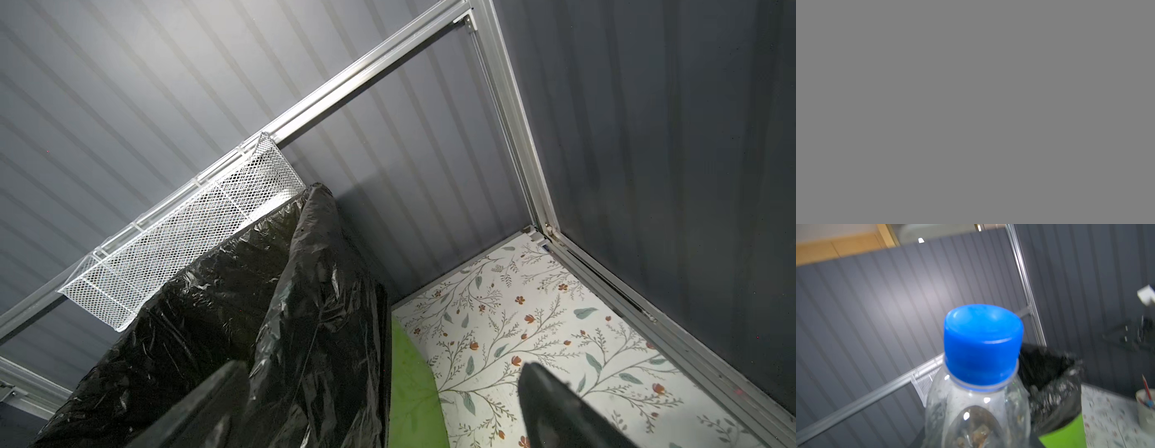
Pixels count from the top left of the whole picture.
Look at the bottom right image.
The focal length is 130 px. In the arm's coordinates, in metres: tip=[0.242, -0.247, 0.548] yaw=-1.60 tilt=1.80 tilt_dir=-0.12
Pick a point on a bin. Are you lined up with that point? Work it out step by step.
Bin: at (1063, 437)
Going straight down, the gripper lands at: (974, 408)
Gap right in the picture: about 0.127 m
Gap up in the picture: about 0.195 m, after correcting for the viewing angle (in raw pixels, the point is below the landing spot)
Picture right, in the arm's axes = (cos(yaw), sin(yaw)) = (cos(-1.60), sin(-1.60)) = (-0.029, -1.000)
Picture up, in the arm's axes = (-sin(yaw), cos(yaw)) = (1.000, -0.029)
Move = gap right * picture right + gap up * picture up = 0.127 * (-0.029, -1.000) + 0.195 * (1.000, -0.029) = (0.191, -0.133) m
Goal = tip + move = (0.242, -0.247) + (0.191, -0.133) = (0.433, -0.380) m
Length of the move = sqrt(0.191^2 + (-0.133)^2) = 0.233 m
Lined up (within 0.02 m)? 0.233 >= 0.02, so no
